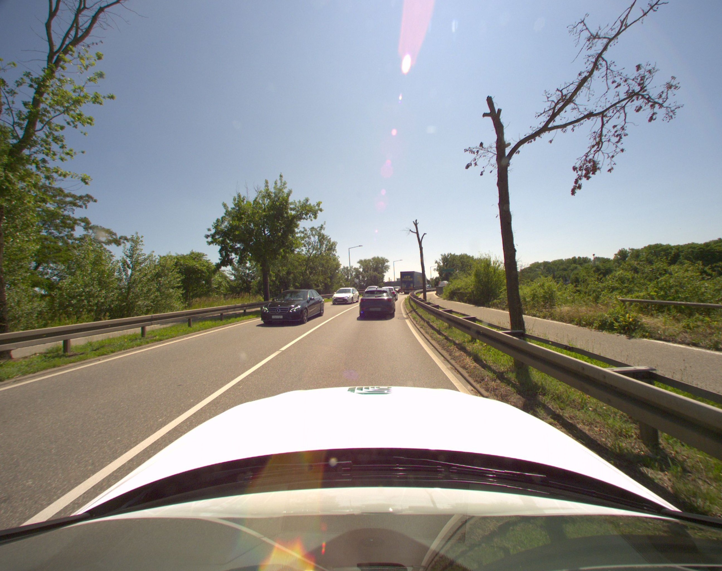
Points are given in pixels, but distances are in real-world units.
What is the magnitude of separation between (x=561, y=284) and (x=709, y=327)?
5032 millimetres

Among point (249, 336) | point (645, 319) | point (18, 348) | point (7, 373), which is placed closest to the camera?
point (7, 373)

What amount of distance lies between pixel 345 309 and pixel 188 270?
48.2 feet

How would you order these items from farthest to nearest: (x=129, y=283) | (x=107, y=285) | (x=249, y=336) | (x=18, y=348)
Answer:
(x=129, y=283), (x=107, y=285), (x=249, y=336), (x=18, y=348)

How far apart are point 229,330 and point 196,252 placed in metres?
18.5

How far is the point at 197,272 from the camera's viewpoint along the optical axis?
74.3 ft

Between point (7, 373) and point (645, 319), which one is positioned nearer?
point (7, 373)

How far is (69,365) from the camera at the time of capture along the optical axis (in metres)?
5.44

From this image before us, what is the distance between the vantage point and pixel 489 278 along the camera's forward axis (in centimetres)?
1507

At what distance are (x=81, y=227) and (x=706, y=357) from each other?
93.3 feet

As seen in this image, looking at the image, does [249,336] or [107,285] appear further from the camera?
[107,285]

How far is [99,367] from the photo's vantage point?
5393 mm

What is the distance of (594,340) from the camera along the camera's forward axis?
19.1 ft

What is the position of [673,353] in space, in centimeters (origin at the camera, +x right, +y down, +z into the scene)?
(528, 117, 464)

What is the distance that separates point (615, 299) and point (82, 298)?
19627 mm

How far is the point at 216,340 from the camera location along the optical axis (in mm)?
8129

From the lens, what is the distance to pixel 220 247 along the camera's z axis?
16.8 m

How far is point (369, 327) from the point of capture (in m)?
9.89

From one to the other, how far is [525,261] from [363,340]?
847 inches

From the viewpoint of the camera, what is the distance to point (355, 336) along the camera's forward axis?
825 centimetres

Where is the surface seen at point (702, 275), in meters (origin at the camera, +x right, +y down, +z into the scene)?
(8.04, -0.20, 6.46)

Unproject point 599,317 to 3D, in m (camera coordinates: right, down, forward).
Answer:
(6.03, 0.86, 6.98)

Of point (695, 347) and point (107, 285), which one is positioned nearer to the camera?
point (695, 347)
